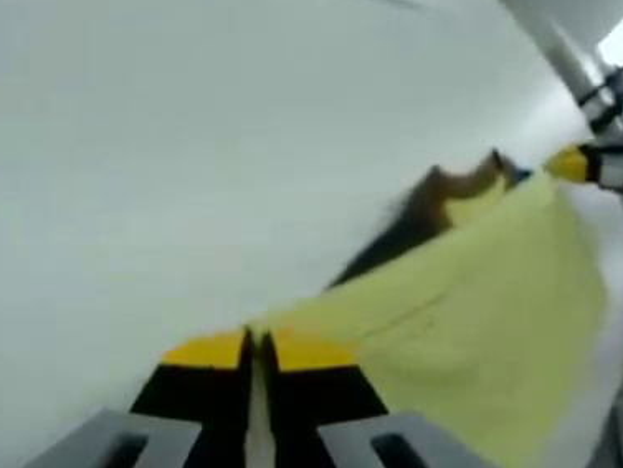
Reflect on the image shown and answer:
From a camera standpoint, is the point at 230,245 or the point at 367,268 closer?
the point at 230,245

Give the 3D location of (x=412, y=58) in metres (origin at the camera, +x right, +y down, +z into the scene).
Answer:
(0.095, -0.149, 0.275)

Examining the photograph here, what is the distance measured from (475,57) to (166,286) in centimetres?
42.5

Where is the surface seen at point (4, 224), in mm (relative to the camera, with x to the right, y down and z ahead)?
(-116, 1, 97)

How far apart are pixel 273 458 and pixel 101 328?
83 millimetres

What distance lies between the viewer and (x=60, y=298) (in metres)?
0.102

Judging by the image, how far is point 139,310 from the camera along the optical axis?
0.116 metres

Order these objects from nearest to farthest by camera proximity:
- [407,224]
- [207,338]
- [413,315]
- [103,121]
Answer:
[207,338] < [103,121] < [413,315] < [407,224]

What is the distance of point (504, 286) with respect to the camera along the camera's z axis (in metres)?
0.208

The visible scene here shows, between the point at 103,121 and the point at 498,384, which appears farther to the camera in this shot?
the point at 498,384

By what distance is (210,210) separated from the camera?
14.3cm

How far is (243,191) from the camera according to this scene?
15.4 centimetres

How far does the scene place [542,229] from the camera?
10.35 inches

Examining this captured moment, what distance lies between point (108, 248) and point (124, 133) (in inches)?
2.11

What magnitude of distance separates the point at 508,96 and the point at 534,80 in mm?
211

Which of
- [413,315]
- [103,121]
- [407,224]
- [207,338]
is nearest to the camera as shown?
[207,338]

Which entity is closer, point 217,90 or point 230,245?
point 230,245

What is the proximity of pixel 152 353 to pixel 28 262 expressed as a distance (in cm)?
5.8

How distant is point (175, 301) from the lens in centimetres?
12.4

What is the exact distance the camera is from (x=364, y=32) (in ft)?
0.837

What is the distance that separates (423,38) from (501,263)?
23.5 centimetres

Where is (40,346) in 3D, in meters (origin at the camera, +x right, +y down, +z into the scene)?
(-0.092, 0.045, 0.093)

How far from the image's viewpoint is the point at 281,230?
0.156 m
